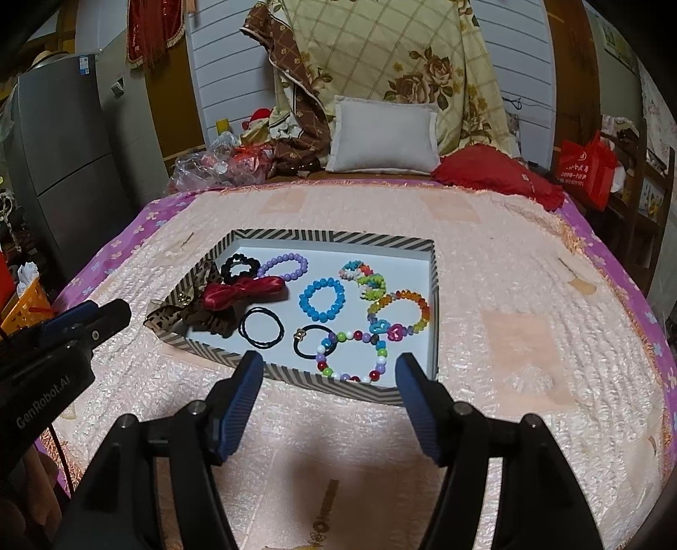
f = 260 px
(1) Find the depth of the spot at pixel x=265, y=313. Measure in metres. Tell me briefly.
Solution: Seen from the camera, the spot at pixel x=265, y=313 lies at a depth of 0.311 m.
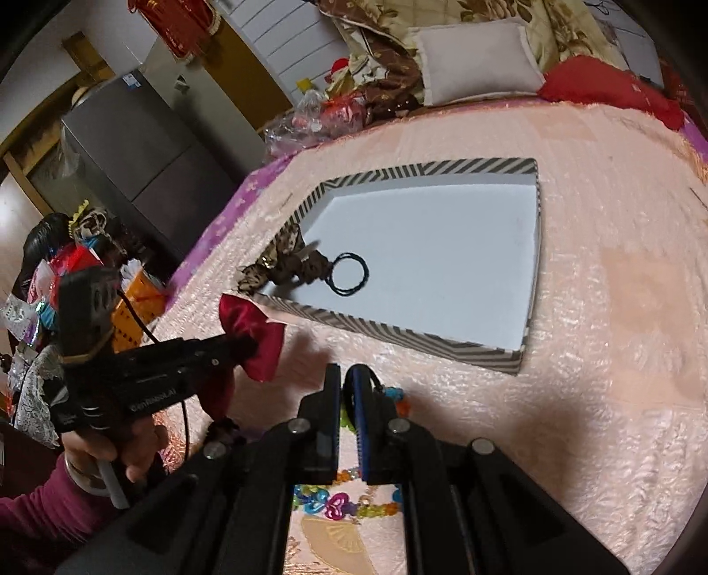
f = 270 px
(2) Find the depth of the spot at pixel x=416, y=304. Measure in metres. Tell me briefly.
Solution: Seen from the camera, the spot at pixel x=416, y=304 lies at a depth of 0.227 m.
